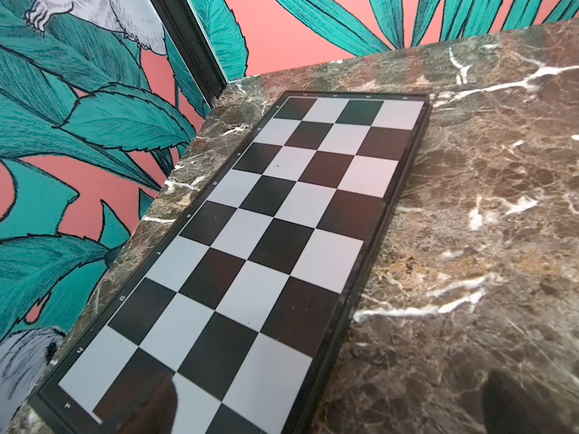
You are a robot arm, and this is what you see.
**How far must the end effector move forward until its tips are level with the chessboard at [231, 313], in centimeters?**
6.9 centimeters.

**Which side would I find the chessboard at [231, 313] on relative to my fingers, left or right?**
Left.

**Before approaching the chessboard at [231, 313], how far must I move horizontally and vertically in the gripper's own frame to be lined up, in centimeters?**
Left by 5.3 centimeters; down by 3.8 centimeters.

